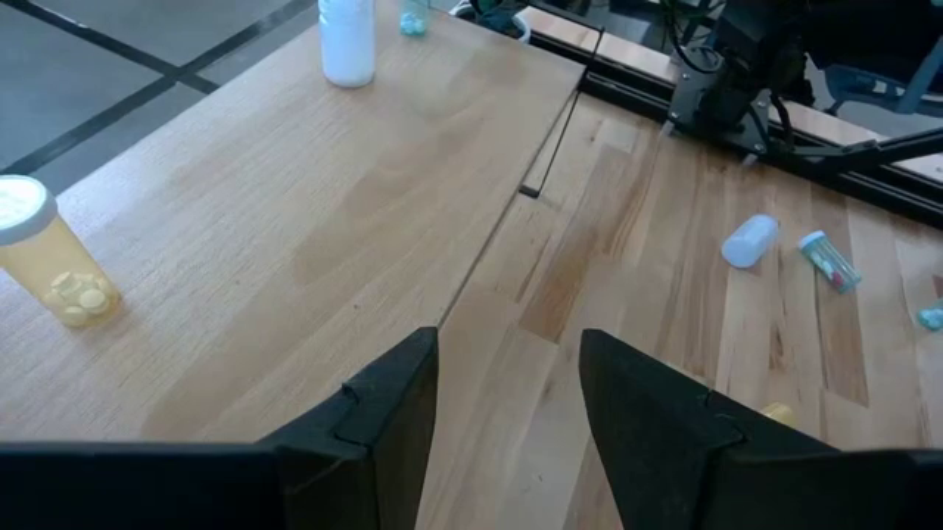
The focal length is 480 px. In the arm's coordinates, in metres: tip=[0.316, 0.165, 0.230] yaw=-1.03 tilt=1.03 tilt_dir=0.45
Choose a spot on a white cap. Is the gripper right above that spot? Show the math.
White cap: pixel (27, 200)
Where the gripper would land: (467, 471)
Offset right in the picture ~ -0.153 m
Offset up in the picture ~ 0.060 m
Picture right, in the arm's axes = (cos(yaw), sin(yaw)) = (cos(-1.03), sin(-1.03)) = (0.515, -0.857)
Picture up, in the arm's axes = (-sin(yaw), cos(yaw)) = (0.857, 0.515)
Move = offset right * picture right + offset up * picture up = -0.153 * (0.515, -0.857) + 0.060 * (0.857, 0.515) = (-0.027, 0.162) m
Target = tip + move = (0.316, 0.165) + (-0.027, 0.162) = (0.289, 0.327) m
Distance to move = sqrt((-0.027)**2 + 0.162**2) = 0.164 m
Lined up (within 0.02 m)? 0.164 >= 0.02, so no
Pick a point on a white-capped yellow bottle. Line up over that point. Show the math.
White-capped yellow bottle: pixel (47, 259)
Where the gripper would land: (467, 471)
Offset right in the picture ~ -0.154 m
Offset up in the picture ~ 0.053 m
Picture right, in the arm's axes = (cos(yaw), sin(yaw)) = (cos(-1.03), sin(-1.03)) = (0.515, -0.857)
Picture up, in the arm's axes = (-sin(yaw), cos(yaw)) = (0.857, 0.515)
Move = offset right * picture right + offset up * picture up = -0.154 * (0.515, -0.857) + 0.053 * (0.857, 0.515) = (-0.034, 0.159) m
Target = tip + move = (0.316, 0.165) + (-0.034, 0.159) = (0.282, 0.324) m
Distance to move = sqrt((-0.034)**2 + 0.159**2) = 0.163 m
Already lined up (within 0.02 m)? 0.163 >= 0.02, so no
